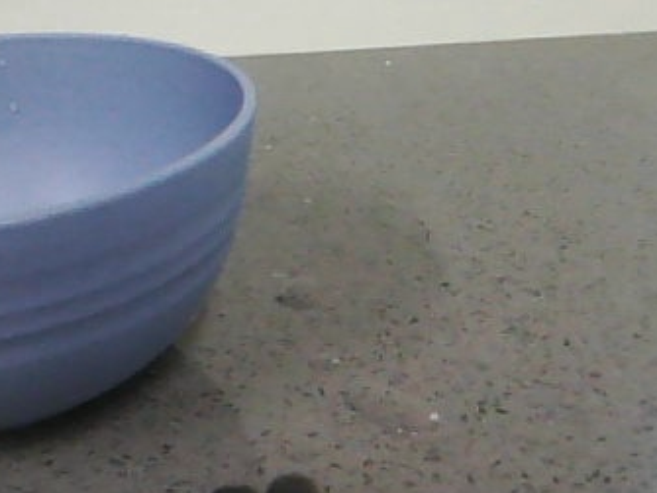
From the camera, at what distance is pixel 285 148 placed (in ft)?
1.375

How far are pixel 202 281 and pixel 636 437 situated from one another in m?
0.111

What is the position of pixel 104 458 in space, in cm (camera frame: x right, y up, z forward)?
(-5.4, -5.1, 22.7)

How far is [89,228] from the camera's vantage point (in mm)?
182

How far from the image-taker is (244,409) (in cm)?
24.5

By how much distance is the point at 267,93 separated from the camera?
48.5 centimetres

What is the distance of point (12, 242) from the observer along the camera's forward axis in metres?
0.175

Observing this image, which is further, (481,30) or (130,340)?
(481,30)

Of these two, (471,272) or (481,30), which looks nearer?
(471,272)

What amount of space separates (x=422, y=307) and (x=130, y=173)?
3.97 inches

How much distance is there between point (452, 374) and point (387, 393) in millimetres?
21

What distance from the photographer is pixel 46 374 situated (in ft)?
0.661

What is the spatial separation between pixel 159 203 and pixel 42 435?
0.081 m

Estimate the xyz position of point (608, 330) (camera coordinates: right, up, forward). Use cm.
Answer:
(8.0, -2.4, 28.0)

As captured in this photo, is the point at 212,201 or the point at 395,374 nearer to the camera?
the point at 212,201

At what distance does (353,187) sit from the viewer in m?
0.379

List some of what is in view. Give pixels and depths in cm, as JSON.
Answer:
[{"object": "grey speckled counter", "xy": [497, 334], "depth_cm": 27.7}]

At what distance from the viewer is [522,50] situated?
1.795 feet
